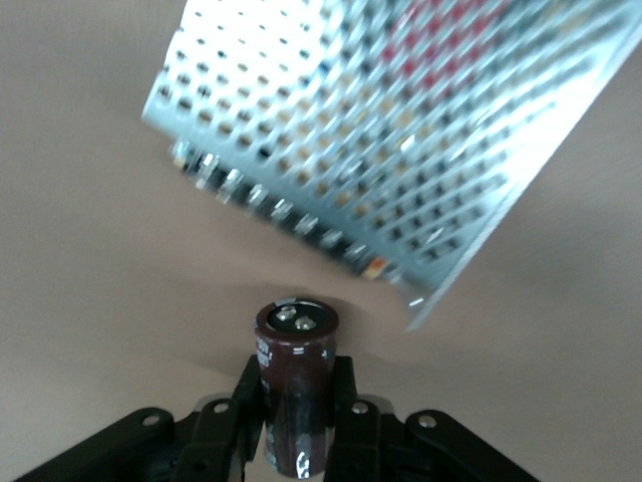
Can you tell how far the electrolytic capacitor at (295,387) is from the camera?
Answer: The z-distance from the camera to the electrolytic capacitor at (295,387) is 134 mm.
Figure out whether the spot at (370,324) or the spot at (161,38) is nearer the camera.
Answer: Weighing the spot at (161,38) against the spot at (370,324) for camera distance, the nearer is the spot at (161,38).
Find the distance between the spot at (236,412) and the electrolytic capacitor at (295,387).
Answer: The distance separating the spot at (236,412) and the electrolytic capacitor at (295,387) is roughly 23 mm.
So which is further, the spot at (56,406) or the spot at (238,459)?
Answer: Ranking the spot at (56,406) and the spot at (238,459) by depth, the farther comes out as the spot at (56,406).
How far back from the lens is the spot at (298,258)?
Answer: The camera sees the spot at (298,258) at a depth of 152 mm.
what's the real distance the spot at (53,86) to the spot at (161,38)
Answer: Measured point to point, the spot at (53,86) and the spot at (161,38) are 44 mm apart.
